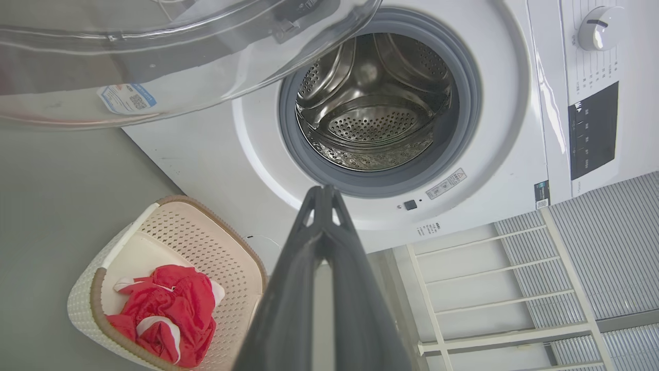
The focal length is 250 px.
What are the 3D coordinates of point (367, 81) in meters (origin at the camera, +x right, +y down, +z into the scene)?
(0.118, -0.294, 0.780)

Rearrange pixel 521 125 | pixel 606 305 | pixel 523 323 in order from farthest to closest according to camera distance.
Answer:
pixel 523 323, pixel 606 305, pixel 521 125

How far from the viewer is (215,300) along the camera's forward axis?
1.643ft

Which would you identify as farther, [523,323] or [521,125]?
[523,323]

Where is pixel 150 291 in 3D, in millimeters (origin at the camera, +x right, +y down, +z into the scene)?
(-305, 197, 423)

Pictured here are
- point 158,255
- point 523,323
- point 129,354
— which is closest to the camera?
point 129,354

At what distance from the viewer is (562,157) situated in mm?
431

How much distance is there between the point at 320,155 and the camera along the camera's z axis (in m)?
0.542

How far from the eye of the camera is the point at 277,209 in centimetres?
57.5

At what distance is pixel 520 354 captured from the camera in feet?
4.527

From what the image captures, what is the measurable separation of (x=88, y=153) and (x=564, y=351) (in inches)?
84.19

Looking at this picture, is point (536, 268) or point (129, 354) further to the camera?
point (536, 268)

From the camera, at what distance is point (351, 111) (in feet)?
2.697

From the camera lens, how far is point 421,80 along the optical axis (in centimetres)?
71.1

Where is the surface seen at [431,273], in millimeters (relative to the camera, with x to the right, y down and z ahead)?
(745, 701, 1828)

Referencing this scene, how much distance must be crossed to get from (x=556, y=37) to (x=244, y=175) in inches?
22.15

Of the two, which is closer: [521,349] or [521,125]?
[521,125]

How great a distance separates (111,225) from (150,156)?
157mm

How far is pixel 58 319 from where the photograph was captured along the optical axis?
0.347 metres

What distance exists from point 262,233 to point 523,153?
0.568 m

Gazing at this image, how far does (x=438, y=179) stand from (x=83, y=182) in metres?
0.663

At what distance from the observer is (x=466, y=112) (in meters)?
0.419

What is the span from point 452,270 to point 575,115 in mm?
1624
